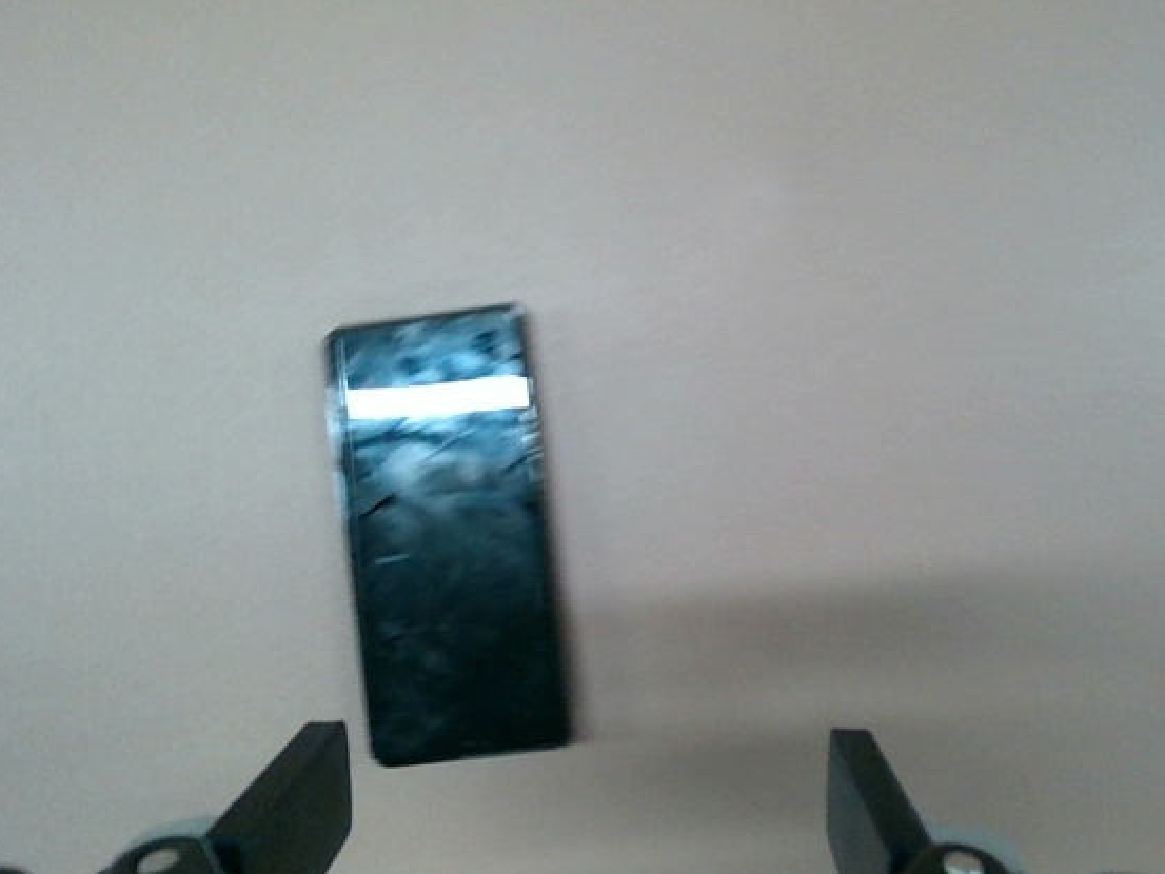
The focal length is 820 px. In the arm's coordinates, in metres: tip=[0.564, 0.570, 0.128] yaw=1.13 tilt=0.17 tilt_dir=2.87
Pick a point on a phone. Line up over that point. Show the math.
Phone: pixel (430, 418)
Where the gripper would land: (627, 637)
Offset right in the image ≈ -0.068 m
Offset up in the image ≈ 0.080 m
Image right, in the arm's axes = (cos(yaw), sin(yaw)) = (cos(1.13), sin(1.13)) = (0.427, 0.904)
Image up, in the arm's axes = (-sin(yaw), cos(yaw)) = (-0.904, 0.427)
Move = offset right × image right + offset up × image up = -0.068 × (0.427, 0.904) + 0.080 × (-0.904, 0.427) = (-0.101, -0.027) m
Goal = tip + move = (0.564, 0.570) + (-0.101, -0.027) = (0.463, 0.543) m
Length of the move = √((-0.101)² + (-0.027)²) = 0.105 m
Lined up already (within 0.02 m)? 0.105 ≥ 0.02, so no
